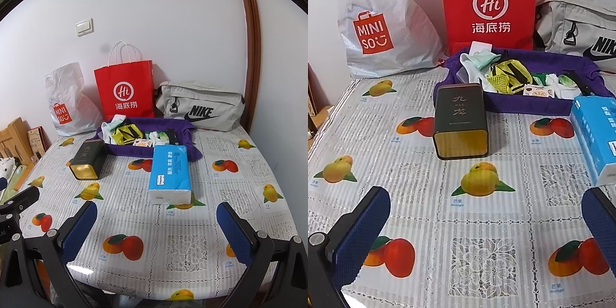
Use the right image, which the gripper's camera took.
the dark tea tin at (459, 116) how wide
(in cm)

roughly 7.7 cm

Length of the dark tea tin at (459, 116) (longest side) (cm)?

roughly 13.0 cm

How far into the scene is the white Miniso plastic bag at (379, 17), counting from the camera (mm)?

roughly 430 mm

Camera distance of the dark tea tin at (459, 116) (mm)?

roughly 346 mm

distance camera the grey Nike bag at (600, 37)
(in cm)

roughly 52.3 cm

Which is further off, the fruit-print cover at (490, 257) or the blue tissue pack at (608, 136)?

the blue tissue pack

